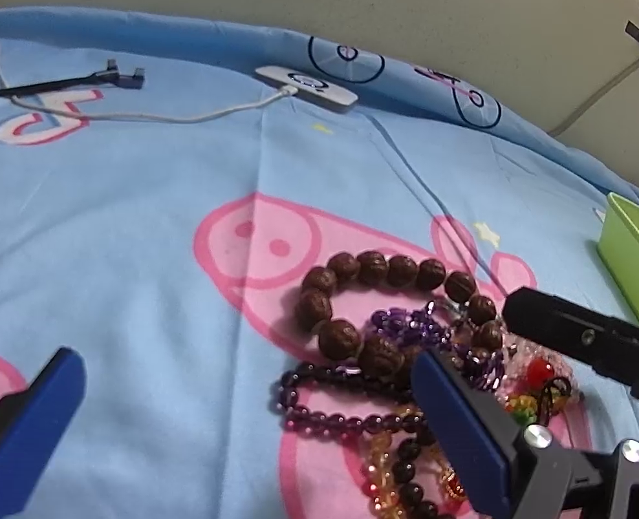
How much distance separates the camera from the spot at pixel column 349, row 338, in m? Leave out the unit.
0.152
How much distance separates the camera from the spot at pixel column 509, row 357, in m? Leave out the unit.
0.189
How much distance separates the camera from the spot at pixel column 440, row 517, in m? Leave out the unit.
0.119
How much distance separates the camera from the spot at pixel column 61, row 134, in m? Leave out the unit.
0.210
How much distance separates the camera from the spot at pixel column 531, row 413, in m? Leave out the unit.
0.159
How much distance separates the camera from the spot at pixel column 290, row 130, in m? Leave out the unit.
0.291
